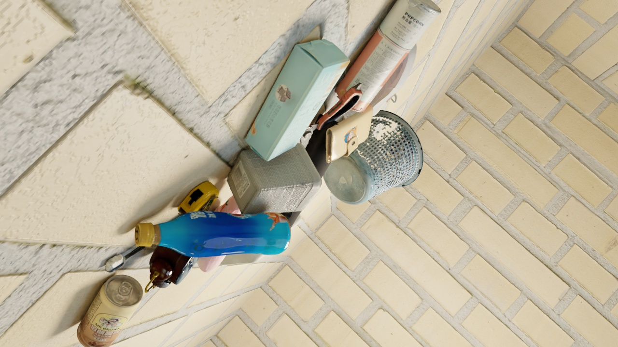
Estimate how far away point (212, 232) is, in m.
0.592
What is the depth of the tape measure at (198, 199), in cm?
65.5
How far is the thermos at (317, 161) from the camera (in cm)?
88.3
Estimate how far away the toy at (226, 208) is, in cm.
75.4
